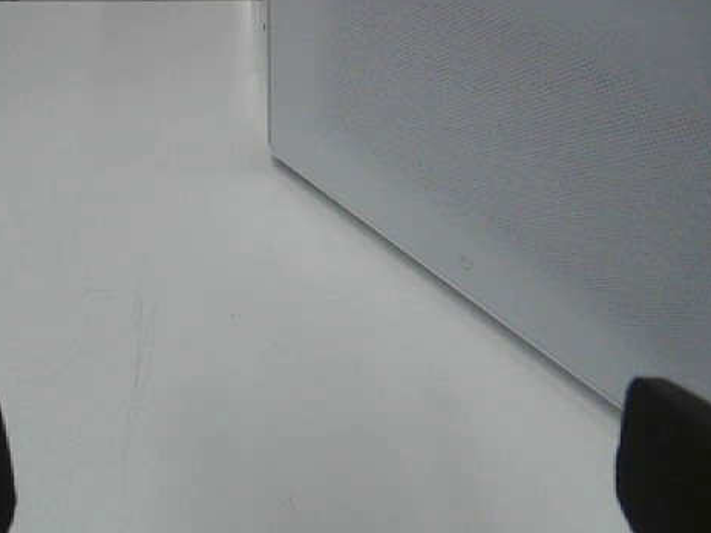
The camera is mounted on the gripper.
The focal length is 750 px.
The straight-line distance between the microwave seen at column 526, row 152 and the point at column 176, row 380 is 22.8 centimeters.
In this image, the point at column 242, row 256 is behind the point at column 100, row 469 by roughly 10.2 centimeters.
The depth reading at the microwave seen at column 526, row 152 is 36.9 centimeters.
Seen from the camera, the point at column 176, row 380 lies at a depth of 42.9 centimeters.
